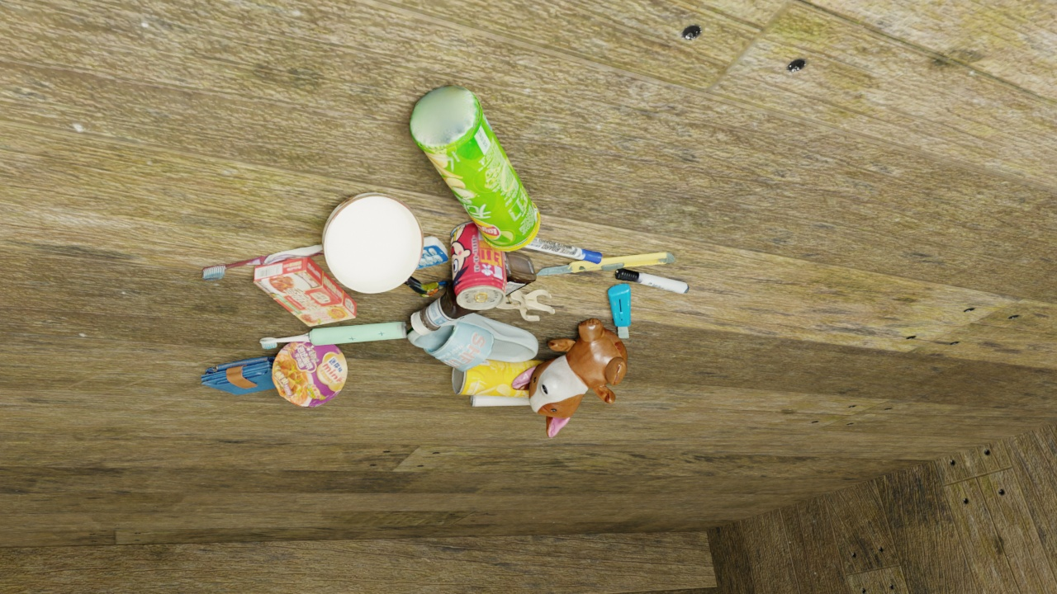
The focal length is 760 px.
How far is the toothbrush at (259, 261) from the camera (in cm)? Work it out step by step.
Edges: (202, 275), (322, 250)
Physical size across the line of sight: about 15.5 cm
Size in pixels = sqrt((322 - 202)^2 + (275 - 250)^2) = 123 px
Depth = focal length * physical size / size in pixels = 760 * 15.5 / 123 = 95.8 cm
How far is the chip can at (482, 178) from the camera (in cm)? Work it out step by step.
Edges: (429, 91), (517, 250)
Physical size across the line of sight: about 18.7 cm
Size in pixels = sqrt((517 - 429)^2 + (250 - 91)^2) = 182 px
Depth = focal length * physical size / size in pixels = 760 * 18.7 / 182 = 78.1 cm
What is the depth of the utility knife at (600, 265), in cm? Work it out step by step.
Edges: (538, 271), (674, 257)
Physical size across the line of sight: about 19.0 cm
Size in pixels = sqrt((674 - 538)^2 + (271 - 257)^2) = 137 px
Depth = focal length * physical size / size in pixels = 760 * 19.0 / 137 = 105.4 cm
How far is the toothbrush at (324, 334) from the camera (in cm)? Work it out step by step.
Edges: (260, 341), (406, 330)
Physical size across the line of sight: about 22.6 cm
Size in pixels = sqrt((406 - 260)^2 + (341 - 330)^2) = 146 px
Depth = focal length * physical size / size in pixels = 760 * 22.6 / 146 = 117.6 cm
